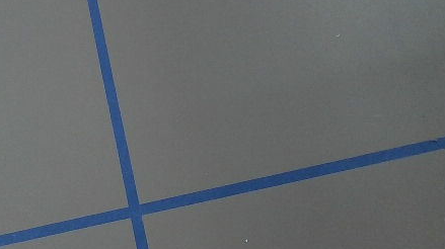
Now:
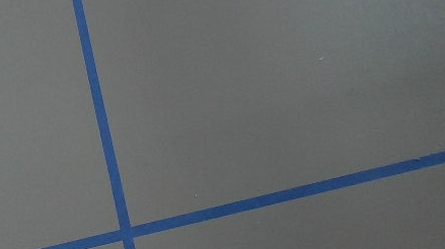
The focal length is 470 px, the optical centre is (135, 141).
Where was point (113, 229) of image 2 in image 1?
[121, 206]
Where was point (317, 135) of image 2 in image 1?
[332, 114]
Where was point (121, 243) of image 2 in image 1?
[129, 220]
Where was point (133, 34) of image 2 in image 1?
[144, 8]
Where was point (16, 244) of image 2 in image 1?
[22, 220]
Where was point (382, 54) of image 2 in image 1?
[401, 32]
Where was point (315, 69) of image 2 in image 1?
[332, 46]
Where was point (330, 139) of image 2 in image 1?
[346, 118]
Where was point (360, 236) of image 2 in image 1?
[374, 217]
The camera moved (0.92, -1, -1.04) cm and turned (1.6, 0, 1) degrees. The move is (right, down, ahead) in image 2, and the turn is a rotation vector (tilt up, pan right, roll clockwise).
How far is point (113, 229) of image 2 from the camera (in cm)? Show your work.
In image 1: (121, 206)
Lens distortion: small
Corrected for the turn = (121, 206) rotated by (-1.6, 0, -1) degrees = (122, 220)
Parallax in x = 122 - 113 = 9 px, too small to triangulate
Estimated depth ~ 43.8 cm
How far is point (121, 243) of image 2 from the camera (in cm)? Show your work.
In image 1: (129, 220)
Lens distortion: small
Corrected for the turn = (129, 220) rotated by (-1.6, 0, -1) degrees = (130, 234)
Parallax in x = 130 - 121 = 9 px, too small to triangulate
Estimated depth ~ 43.4 cm
